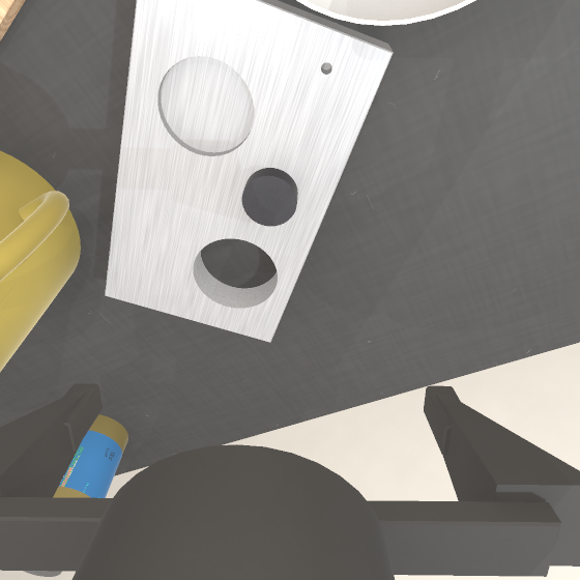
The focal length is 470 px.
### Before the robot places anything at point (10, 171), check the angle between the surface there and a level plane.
About 89 degrees

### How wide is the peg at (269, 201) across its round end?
About 0.025 m

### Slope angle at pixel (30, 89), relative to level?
About 0 degrees

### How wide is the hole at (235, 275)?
About 0.046 m

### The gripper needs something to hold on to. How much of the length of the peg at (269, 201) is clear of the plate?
About 0.009 m

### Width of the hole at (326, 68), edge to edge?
About 0.004 m

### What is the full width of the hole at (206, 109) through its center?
About 0.041 m

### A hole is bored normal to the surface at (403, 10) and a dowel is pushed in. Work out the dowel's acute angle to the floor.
About 29 degrees

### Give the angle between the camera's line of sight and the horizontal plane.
About 53 degrees

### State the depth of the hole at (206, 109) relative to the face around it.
About 0.005 m

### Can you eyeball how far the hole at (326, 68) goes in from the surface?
About 0.008 m

